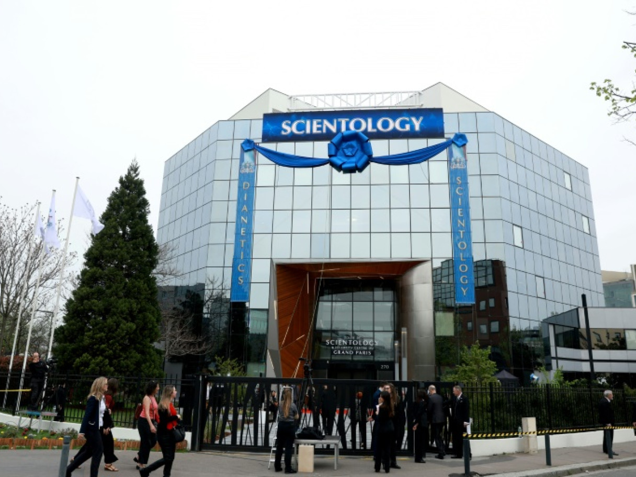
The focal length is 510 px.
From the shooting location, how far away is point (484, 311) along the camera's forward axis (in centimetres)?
3208

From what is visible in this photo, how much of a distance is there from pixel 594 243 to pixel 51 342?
40.9m

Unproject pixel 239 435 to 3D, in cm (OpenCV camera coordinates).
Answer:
(-214, 540, 1390)

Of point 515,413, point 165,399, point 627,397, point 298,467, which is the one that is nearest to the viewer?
point 165,399

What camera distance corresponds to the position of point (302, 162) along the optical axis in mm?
21638

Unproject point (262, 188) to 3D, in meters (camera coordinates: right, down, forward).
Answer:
(-3.89, -3.49, 35.39)

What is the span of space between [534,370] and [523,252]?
25.7ft

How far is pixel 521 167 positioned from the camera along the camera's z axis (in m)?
37.2

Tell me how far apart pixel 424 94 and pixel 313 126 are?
20.4 meters

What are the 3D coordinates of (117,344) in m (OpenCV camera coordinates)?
(-8.66, 4.58, 21.93)

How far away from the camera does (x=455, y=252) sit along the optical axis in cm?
3196

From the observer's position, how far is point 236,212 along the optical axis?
3504cm

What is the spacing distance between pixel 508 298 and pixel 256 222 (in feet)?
56.8

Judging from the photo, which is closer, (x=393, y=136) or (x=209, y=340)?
(x=393, y=136)

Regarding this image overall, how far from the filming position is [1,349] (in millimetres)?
27694

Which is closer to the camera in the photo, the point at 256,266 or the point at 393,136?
the point at 393,136

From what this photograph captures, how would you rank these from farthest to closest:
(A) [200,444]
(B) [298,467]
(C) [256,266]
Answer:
(C) [256,266] → (A) [200,444] → (B) [298,467]

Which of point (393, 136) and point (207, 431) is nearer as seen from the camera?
point (207, 431)

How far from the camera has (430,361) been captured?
105ft

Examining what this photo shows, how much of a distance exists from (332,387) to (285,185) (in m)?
23.4

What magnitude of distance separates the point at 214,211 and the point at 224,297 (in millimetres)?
6430

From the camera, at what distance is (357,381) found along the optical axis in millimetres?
13216

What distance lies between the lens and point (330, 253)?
33.0m
